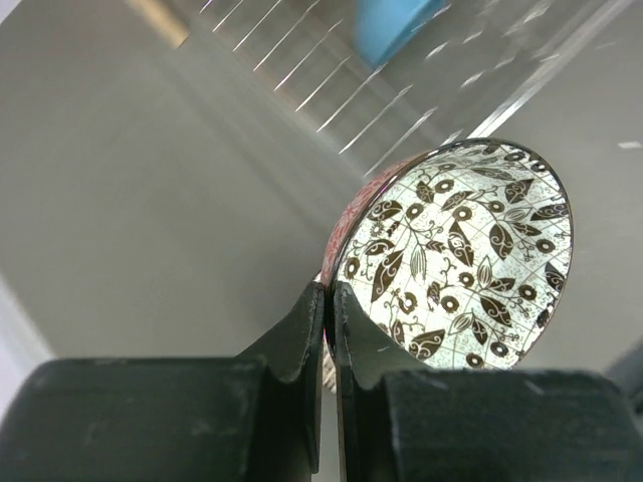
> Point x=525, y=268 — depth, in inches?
6.7
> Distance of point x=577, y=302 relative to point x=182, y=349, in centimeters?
36.3
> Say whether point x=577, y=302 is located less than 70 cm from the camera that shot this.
yes
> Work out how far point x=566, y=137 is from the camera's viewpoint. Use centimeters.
33.7
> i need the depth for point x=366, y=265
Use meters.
0.170
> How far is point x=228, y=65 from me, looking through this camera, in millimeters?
402
